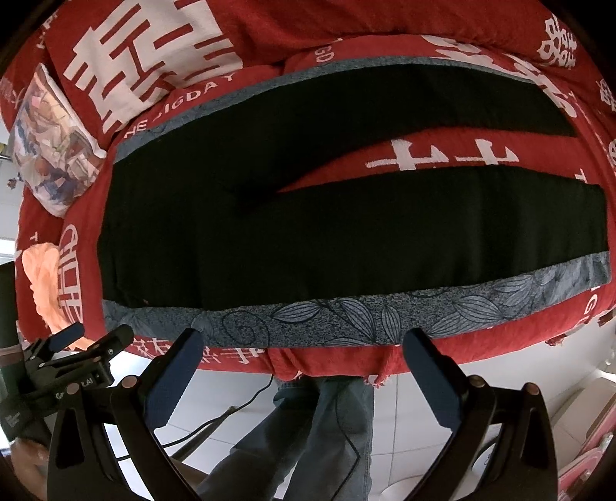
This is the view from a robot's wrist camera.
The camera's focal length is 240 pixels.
**Question:** If I'm looking through this camera, how far away is the spot at (403,84) in centimeters? Roughly is fine.
**Answer:** around 23cm

**Question:** How much distance separates the camera from the spot at (114,180) in centimeters? Roughly is fine.
**Answer:** around 32cm

**Question:** Say the depth of the spot at (213,248). (in centimeters) Roughly is fine.
**Answer:** around 24cm

**Question:** How far is the spot at (213,248) away from the spot at (136,140) in centimeters? Roughly is fine.
**Answer:** around 32cm

**Question:** Along the optical axis, what's the offset from the spot at (257,230) to the spot at (136,140) in centimeters? Roughly is fine.
**Answer:** around 9cm

**Question:** Now determine: the spot at (233,405) or the spot at (456,146), which is farther from the camera?
**Answer:** the spot at (233,405)

